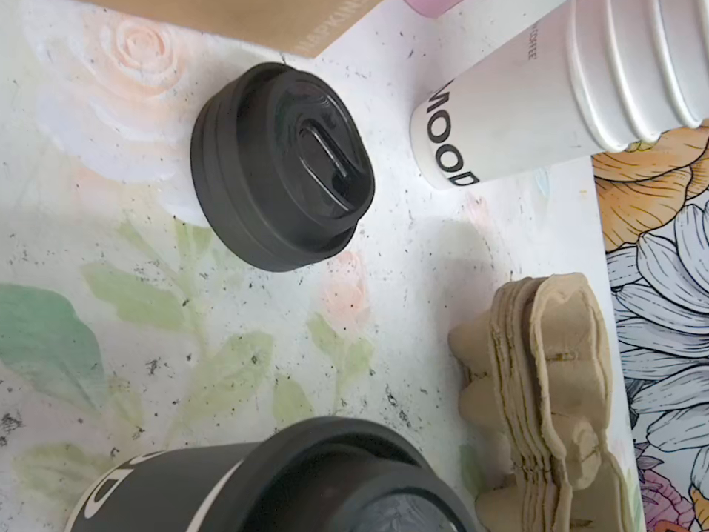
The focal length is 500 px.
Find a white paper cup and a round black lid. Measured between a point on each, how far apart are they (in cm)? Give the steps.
White paper cup: at (693, 3), depth ≈ 22.2 cm
Round black lid: at (284, 179), depth ≈ 20.8 cm
Gap in the image plane ≈ 19.9 cm
Depth gap = 22.2 − 20.8 = 1.4 cm
Total distance = √(gap in the image plane² + depth gap²) = √(19.9² + 1.4²) = 19.9 cm
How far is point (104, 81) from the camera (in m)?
0.21
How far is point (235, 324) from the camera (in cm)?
23.3
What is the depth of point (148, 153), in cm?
21.5
